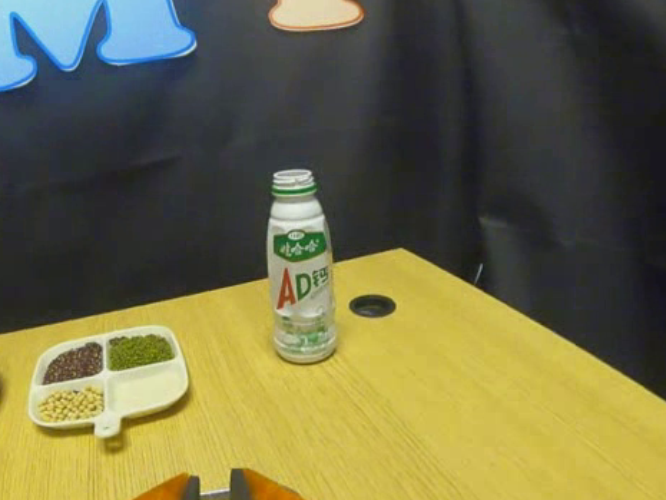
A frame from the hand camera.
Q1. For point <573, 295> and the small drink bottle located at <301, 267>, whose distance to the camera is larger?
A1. point <573, 295>

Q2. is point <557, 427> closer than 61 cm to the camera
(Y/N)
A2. Y

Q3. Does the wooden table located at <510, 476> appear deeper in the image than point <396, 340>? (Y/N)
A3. N

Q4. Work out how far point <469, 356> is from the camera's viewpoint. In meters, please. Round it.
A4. 0.41

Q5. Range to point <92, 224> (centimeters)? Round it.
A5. 58

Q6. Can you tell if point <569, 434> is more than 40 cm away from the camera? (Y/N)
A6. N

